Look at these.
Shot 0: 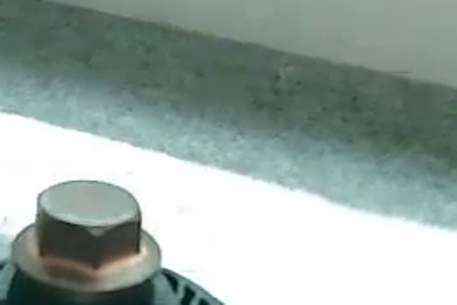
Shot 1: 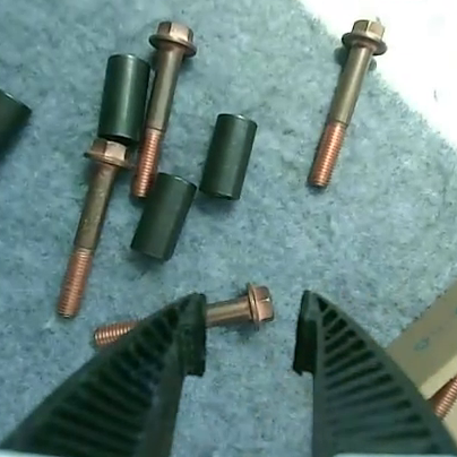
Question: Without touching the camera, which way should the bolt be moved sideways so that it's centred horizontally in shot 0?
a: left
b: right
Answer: b

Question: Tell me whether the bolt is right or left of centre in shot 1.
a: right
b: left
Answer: a

